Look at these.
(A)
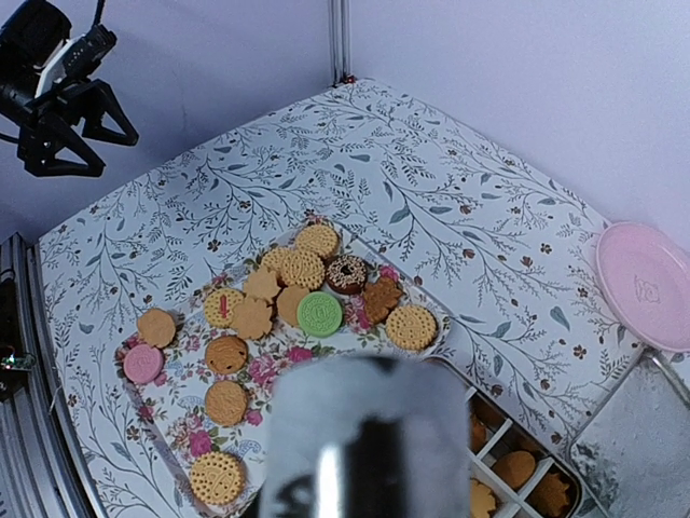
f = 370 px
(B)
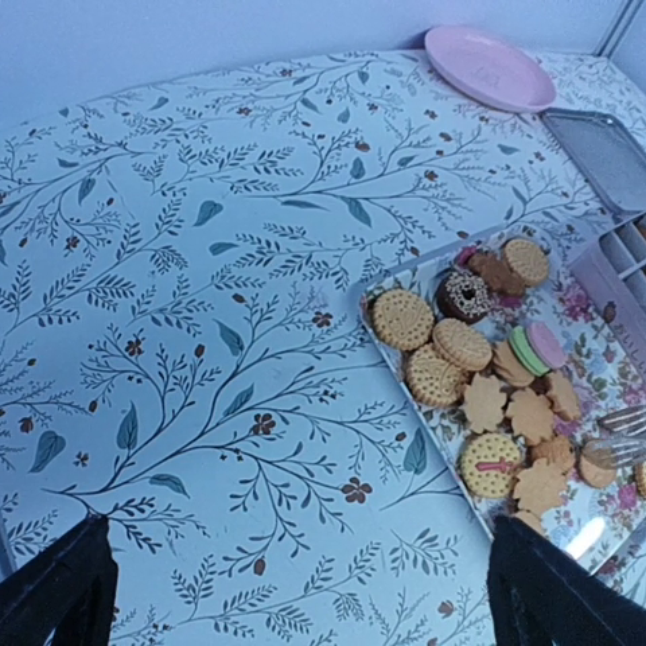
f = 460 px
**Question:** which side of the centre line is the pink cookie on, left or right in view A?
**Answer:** left

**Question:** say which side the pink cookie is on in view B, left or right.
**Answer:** right

